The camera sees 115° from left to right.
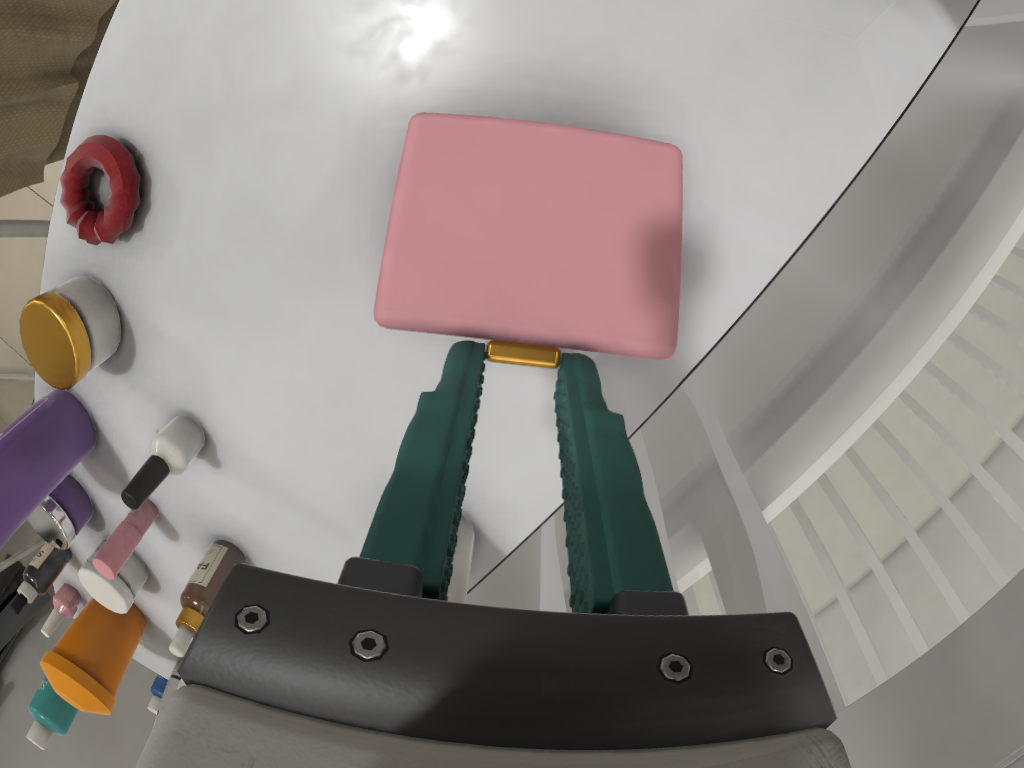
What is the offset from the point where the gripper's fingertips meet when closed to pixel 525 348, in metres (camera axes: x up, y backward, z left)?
(0.007, 0.008, -0.001)

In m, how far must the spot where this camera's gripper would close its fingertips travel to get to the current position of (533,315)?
0.02

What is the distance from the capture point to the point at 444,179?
158 mm

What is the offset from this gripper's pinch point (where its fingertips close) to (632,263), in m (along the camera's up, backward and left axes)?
(0.034, 0.010, -0.036)

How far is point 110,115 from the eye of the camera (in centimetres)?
19.8

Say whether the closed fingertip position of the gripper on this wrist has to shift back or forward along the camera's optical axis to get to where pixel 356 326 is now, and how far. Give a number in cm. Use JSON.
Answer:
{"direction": "forward", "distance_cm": 9.1}

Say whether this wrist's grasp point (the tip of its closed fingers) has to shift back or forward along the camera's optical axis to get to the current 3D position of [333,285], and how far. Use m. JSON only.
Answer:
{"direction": "forward", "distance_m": 0.080}

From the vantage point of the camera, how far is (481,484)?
1.004 feet

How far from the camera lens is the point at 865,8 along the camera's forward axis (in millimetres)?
163

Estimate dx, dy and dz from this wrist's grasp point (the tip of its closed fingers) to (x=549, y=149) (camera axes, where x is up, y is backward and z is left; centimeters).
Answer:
(7.5, 0.8, -1.0)

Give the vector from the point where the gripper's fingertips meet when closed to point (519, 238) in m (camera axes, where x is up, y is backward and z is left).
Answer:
(0.042, 0.010, 0.001)

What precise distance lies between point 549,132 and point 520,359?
0.08 m

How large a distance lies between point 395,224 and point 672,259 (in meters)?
0.09

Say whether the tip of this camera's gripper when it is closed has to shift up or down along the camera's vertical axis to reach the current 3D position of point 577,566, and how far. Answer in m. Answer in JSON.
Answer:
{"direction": "down", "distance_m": 0.039}

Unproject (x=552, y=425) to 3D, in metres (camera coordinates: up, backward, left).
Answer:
(-0.023, -0.284, -0.023)

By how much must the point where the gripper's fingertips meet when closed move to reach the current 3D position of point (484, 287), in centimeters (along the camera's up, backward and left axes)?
(2.5, 1.2, 1.2)

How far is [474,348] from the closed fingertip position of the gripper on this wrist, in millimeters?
19

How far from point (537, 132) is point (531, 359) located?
7.9 centimetres

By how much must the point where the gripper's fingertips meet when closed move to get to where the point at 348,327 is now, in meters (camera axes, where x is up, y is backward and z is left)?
(0.025, -0.091, 0.090)

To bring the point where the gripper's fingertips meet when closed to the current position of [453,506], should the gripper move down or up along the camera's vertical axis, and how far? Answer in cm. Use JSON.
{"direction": "down", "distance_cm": 2.7}
